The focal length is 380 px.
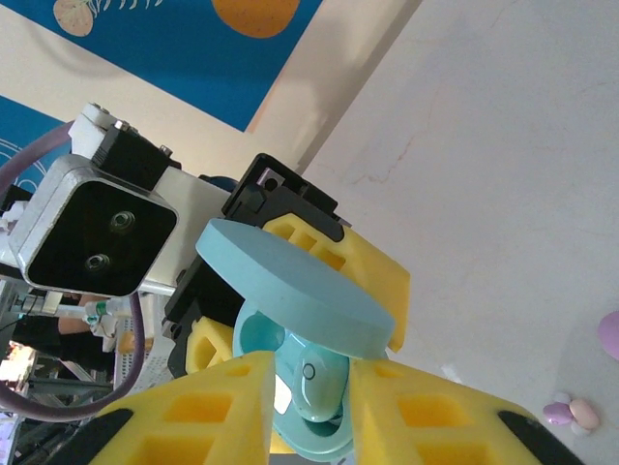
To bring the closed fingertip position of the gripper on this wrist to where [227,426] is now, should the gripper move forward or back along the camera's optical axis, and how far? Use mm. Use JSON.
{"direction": "back", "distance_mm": 35}

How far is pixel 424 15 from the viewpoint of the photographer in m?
0.623

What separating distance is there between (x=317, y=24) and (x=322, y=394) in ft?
2.275

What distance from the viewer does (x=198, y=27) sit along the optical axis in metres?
0.601

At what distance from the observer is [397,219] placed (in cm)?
52.9

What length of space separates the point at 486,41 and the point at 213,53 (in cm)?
41.9

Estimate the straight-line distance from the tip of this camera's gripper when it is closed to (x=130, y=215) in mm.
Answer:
97

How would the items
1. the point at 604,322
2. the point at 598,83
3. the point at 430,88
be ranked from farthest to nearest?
the point at 430,88
the point at 598,83
the point at 604,322

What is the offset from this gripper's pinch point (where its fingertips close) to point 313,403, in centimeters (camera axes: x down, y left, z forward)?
(0.9, 0.0, 0.1)

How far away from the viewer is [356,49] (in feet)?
2.326

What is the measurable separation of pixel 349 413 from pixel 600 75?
1.478 ft

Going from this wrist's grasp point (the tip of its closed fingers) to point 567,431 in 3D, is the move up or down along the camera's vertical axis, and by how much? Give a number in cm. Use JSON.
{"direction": "down", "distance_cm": 13.0}

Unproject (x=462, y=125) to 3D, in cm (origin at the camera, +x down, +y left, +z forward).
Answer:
(-13.9, -20.2, 49.3)

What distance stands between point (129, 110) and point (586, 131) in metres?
0.642

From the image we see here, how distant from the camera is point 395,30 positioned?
698 mm

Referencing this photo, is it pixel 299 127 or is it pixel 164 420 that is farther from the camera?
pixel 299 127

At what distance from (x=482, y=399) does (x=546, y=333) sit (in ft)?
1.118

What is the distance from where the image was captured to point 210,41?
0.617 m

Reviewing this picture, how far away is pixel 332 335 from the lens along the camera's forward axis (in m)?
0.082

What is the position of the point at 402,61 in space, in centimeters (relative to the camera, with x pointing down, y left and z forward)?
(-28.4, -15.8, 62.9)

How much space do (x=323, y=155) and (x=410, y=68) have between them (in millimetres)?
214

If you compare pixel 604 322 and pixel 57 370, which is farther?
pixel 57 370

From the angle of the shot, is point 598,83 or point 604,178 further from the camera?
point 598,83

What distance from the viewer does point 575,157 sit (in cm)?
37.3

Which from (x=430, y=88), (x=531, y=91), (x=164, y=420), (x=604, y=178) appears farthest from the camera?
(x=430, y=88)

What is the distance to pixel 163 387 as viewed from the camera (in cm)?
7.1

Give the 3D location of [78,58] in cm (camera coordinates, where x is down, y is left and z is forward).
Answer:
(-26.3, 34.7, 57.0)
